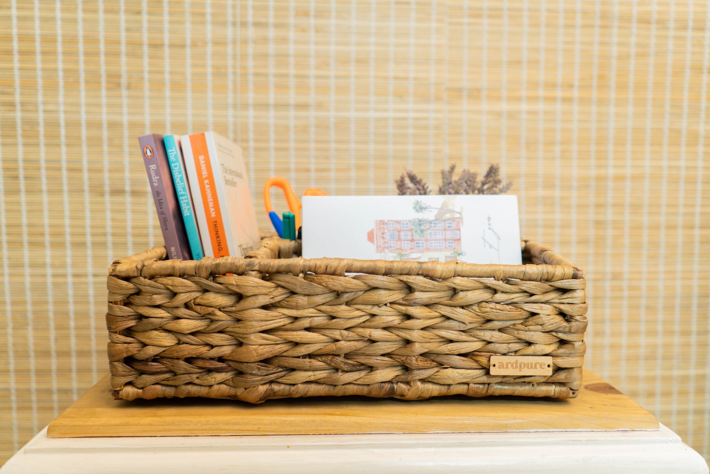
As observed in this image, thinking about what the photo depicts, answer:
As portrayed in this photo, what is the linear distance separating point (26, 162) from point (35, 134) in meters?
0.06

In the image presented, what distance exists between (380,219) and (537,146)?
579 millimetres

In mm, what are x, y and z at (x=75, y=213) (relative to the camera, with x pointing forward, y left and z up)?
(951, 590, 51)

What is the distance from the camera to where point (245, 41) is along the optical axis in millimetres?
947

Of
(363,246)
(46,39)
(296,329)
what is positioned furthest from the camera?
(46,39)

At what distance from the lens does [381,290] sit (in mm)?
475

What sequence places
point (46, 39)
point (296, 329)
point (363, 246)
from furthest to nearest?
point (46, 39) > point (363, 246) > point (296, 329)

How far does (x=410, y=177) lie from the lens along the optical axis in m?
0.69

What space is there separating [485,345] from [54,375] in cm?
93

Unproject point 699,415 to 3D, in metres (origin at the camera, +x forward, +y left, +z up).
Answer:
(1.03, -0.79, -0.41)

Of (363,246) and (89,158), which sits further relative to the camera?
(89,158)

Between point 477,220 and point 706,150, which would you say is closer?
point 477,220

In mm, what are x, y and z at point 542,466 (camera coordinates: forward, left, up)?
(450, -187, -229)

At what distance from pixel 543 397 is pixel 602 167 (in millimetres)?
673

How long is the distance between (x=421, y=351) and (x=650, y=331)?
81 cm

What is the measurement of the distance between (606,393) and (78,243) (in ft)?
3.28

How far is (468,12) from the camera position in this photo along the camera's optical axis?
0.96m

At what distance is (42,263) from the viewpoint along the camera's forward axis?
950mm

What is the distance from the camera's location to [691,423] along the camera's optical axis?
1022mm

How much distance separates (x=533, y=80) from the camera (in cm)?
98

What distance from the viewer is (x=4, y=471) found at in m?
0.44

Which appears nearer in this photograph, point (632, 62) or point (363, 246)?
point (363, 246)

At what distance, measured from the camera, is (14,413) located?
953 mm
